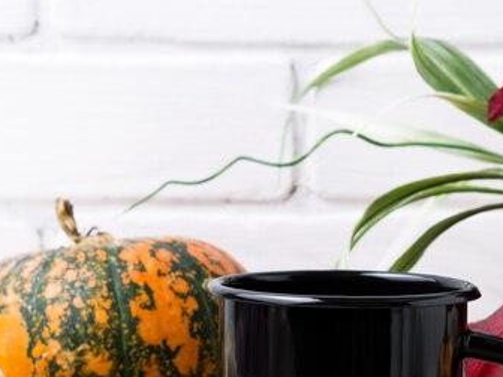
Which of the two, the orange and green striped pumpkin at [107, 334] or the mug rim at [343, 299], is further from the camera?
orange and green striped pumpkin
Looking at this picture, how long is the mug rim at [343, 299] in millimeters? Number only.
94
From where this photo was taken, how far away is the green leaf at [348, 132] in millimeters? Number only.
782
Tell me the distance between the mug rim at [343, 299] and the green leaf at [348, 132]. (in millimeters) Number only.
190
